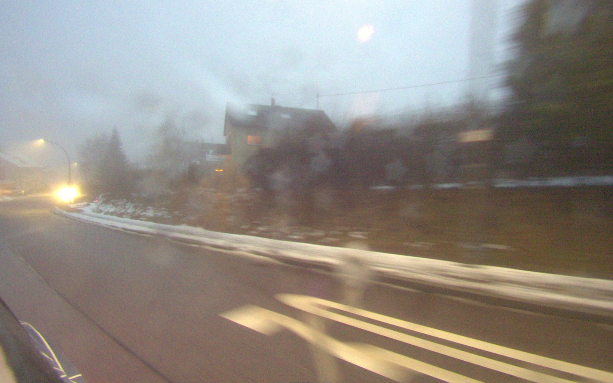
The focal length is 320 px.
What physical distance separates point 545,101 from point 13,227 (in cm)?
2142

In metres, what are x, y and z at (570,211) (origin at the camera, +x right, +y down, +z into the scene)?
(5.15, 0.40, 6.11)

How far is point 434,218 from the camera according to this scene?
24.5 feet

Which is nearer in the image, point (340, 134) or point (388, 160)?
point (388, 160)

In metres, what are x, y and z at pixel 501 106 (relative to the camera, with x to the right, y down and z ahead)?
(4.63, -1.91, 7.41)

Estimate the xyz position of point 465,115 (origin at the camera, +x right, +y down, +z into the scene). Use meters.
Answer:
(3.98, -1.77, 7.73)

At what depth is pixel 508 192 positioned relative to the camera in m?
7.19

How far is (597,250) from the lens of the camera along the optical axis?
5292 millimetres

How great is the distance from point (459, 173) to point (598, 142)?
2.60 m

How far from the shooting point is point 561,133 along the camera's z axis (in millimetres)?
6353

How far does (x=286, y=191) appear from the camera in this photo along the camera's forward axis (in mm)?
11981

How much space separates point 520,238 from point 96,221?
62.6 ft

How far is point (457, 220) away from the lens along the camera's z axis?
7.10 meters

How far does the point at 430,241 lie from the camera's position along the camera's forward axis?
23.0 ft

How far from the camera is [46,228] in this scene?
1552 centimetres

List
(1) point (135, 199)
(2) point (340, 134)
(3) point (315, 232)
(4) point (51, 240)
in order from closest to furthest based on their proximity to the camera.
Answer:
1. (3) point (315, 232)
2. (2) point (340, 134)
3. (4) point (51, 240)
4. (1) point (135, 199)

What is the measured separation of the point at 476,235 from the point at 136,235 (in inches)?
453

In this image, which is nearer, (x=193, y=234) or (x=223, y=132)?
(x=193, y=234)

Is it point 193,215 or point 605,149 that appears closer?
point 605,149

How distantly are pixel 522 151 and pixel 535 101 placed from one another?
1.06 meters

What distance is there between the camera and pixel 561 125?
589cm

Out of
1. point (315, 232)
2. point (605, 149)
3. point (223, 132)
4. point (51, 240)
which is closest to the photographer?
point (605, 149)

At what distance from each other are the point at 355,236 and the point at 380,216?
860 mm
